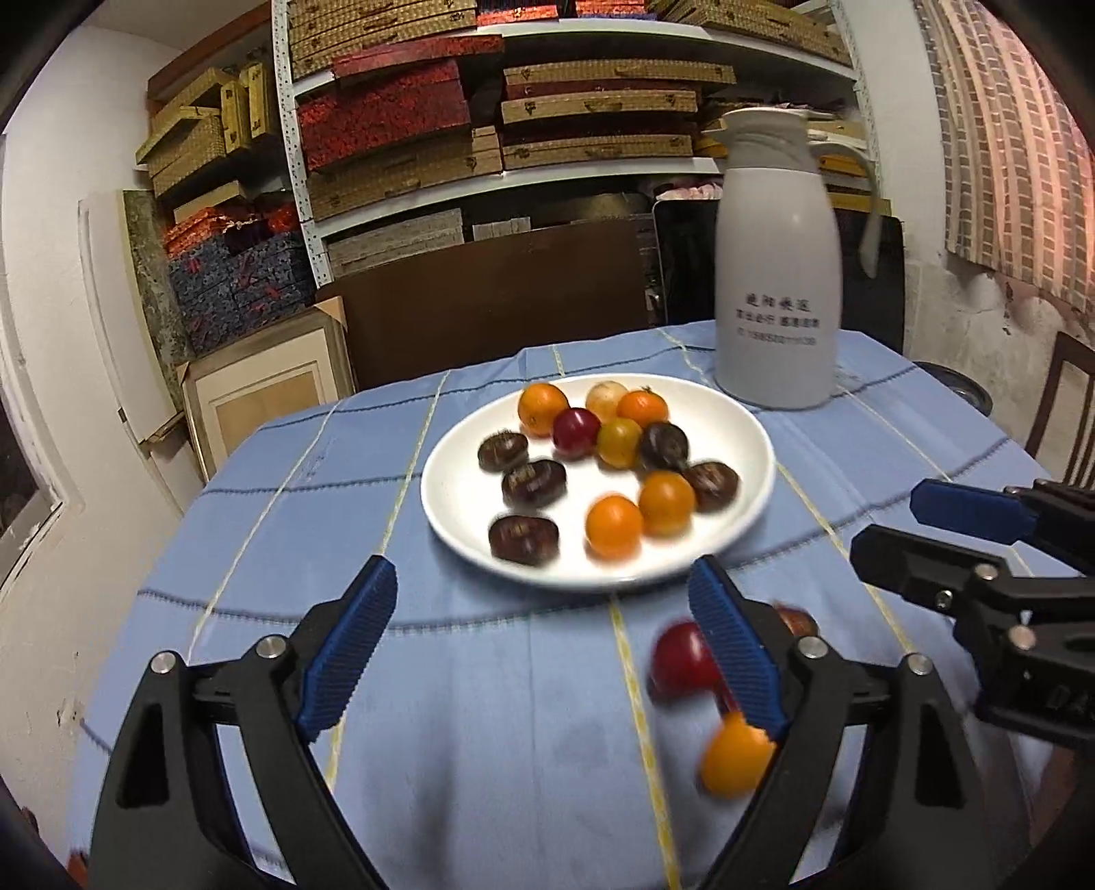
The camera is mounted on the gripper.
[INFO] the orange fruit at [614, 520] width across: 33 mm
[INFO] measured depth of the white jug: 297 mm
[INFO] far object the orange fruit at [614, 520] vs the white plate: the white plate
